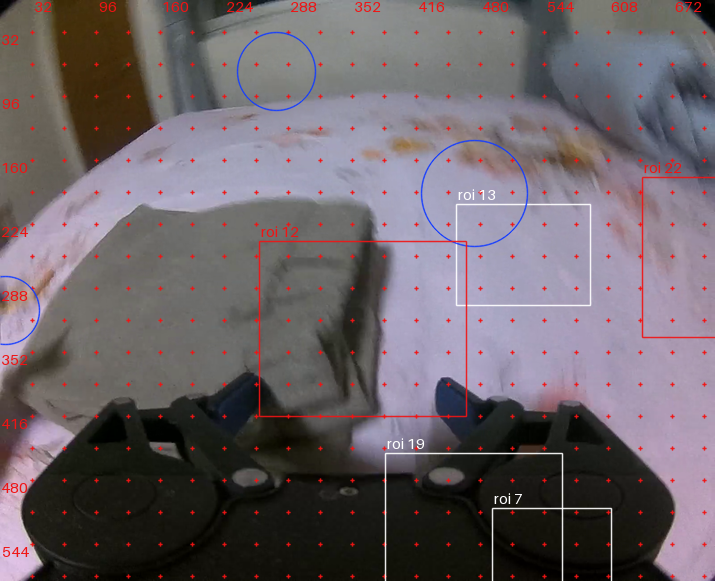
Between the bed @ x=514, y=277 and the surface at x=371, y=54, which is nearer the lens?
bed @ x=514, y=277
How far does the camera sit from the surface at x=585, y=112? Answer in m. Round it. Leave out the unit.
0.65
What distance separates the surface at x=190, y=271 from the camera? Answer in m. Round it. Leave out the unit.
0.23
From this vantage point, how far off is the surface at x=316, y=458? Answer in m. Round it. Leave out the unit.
0.14
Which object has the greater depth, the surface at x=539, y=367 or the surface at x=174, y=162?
surface at x=174, y=162
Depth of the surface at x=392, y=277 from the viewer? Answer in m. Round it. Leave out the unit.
0.26
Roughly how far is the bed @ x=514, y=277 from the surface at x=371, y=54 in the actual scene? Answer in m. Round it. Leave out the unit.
1.47
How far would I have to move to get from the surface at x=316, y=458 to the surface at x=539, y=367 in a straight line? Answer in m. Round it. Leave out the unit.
0.14
